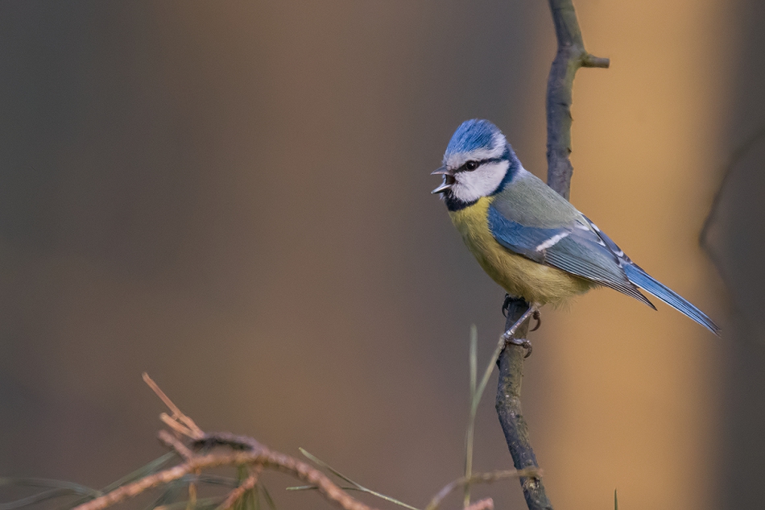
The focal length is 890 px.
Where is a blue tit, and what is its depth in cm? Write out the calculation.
Pixel: (534, 228)
Opposite edges: (444, 163), (717, 332)
Span in the image = √((717 - 444)² + (332 - 163)²) = 321 px
Real span ≈ 11.0 cm
Depth = focal length · real span / span in the image = 890 · 11.0 / 321 = 30.5 cm
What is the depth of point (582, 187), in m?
0.407
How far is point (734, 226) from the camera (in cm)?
39.3
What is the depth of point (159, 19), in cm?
40.3
